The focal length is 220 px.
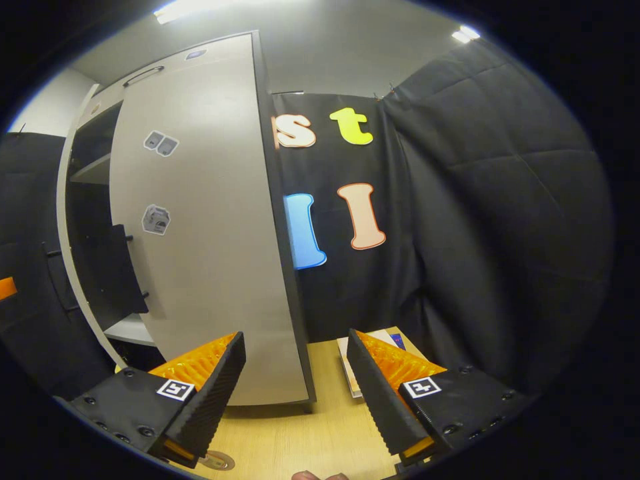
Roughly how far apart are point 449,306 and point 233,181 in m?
0.94

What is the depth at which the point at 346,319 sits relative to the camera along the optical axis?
895 millimetres

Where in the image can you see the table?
[293, 434]

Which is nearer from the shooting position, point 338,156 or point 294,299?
point 294,299

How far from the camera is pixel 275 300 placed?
0.28 metres

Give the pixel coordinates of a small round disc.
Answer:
(217,461)

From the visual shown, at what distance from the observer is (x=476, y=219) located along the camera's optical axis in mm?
618

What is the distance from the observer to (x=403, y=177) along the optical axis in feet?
3.19

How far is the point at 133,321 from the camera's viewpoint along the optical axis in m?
0.29

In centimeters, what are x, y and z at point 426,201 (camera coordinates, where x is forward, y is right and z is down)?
(86.6, 48.5, -19.6)

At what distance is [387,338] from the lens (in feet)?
1.92

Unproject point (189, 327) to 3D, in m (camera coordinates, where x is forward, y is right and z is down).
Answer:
(0.241, -0.186, 0.145)

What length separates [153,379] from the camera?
0.05 metres

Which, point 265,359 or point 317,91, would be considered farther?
point 317,91

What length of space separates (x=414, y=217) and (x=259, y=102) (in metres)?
0.89

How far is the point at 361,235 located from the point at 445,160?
52.1 cm

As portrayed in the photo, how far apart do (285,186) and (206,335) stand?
683 millimetres

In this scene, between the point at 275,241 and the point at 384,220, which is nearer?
the point at 275,241

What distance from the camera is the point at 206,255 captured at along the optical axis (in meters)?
0.24
